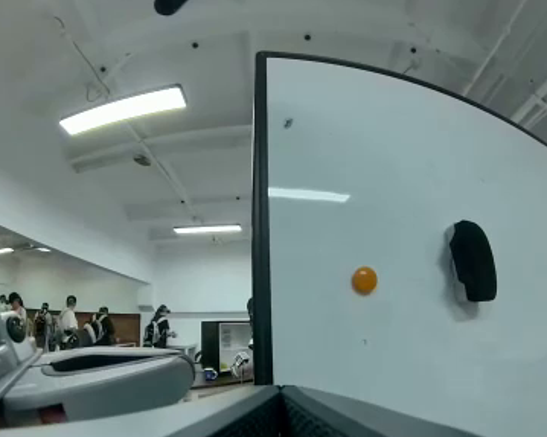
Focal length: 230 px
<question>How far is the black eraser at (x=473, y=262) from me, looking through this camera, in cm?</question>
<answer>24.3 cm</answer>
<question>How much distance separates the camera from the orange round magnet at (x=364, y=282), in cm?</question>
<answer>25.2 cm</answer>
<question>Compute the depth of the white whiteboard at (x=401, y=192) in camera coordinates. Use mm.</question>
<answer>321 mm</answer>
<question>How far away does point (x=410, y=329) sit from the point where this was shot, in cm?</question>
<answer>23.3 cm</answer>
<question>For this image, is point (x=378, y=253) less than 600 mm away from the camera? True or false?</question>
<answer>True</answer>
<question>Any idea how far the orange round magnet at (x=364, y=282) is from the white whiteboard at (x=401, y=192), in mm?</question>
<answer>158 mm</answer>
